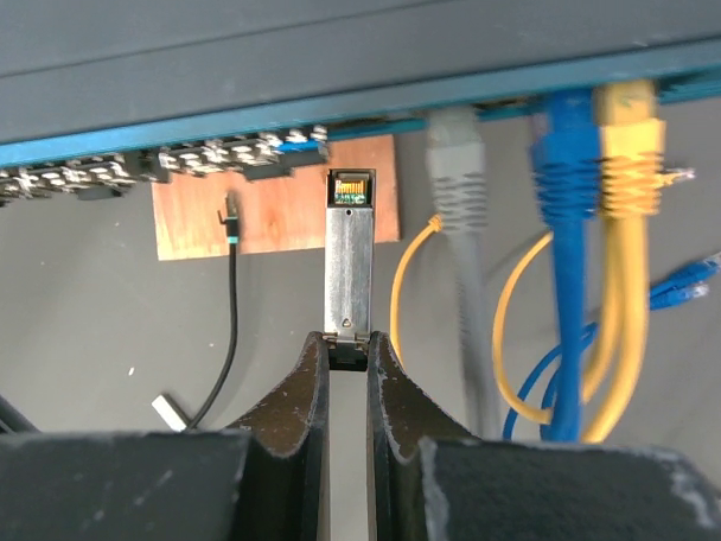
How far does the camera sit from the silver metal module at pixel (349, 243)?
~130 mm
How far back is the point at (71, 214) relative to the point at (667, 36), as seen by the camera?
~359 mm
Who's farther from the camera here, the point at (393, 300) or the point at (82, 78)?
the point at (393, 300)
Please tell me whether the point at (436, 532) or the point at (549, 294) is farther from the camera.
the point at (549, 294)
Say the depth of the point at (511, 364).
~387 mm
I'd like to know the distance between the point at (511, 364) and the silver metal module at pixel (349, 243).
~301 mm
